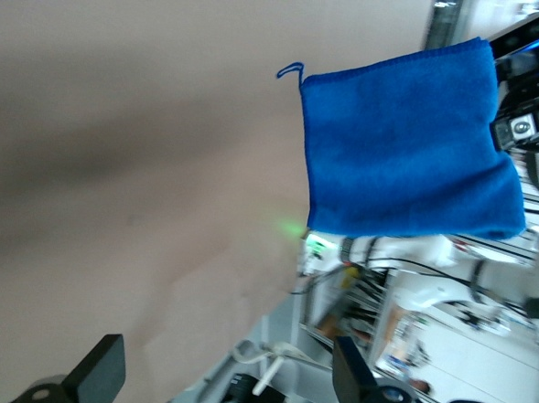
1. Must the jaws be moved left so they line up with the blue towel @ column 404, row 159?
No
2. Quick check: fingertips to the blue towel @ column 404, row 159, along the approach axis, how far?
15.7 cm
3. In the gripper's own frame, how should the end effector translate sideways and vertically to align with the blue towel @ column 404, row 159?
14.5 cm right, 10.5 cm up
